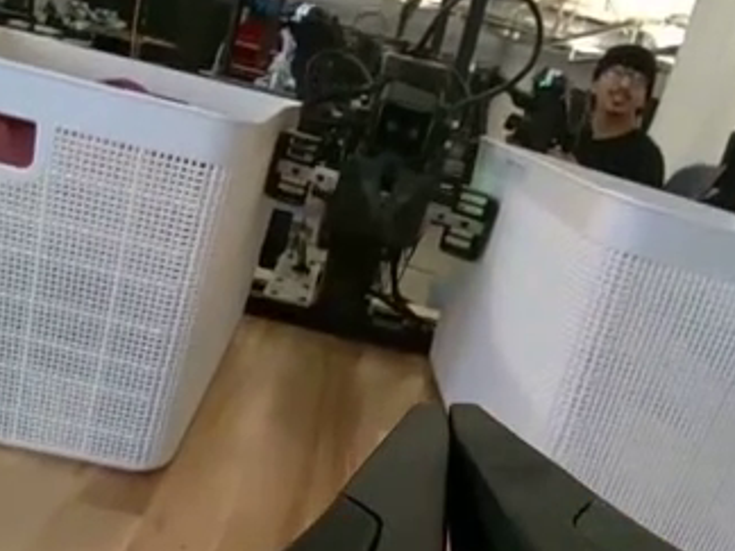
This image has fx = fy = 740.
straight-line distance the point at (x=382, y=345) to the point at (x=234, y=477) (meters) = 0.33
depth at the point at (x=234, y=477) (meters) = 0.46
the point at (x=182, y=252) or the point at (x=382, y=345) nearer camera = point at (x=182, y=252)
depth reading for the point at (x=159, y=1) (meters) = 5.68
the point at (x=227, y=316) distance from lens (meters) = 0.55
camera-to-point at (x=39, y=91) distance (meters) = 0.36
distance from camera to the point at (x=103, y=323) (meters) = 0.40
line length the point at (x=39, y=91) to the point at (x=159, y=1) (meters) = 5.84
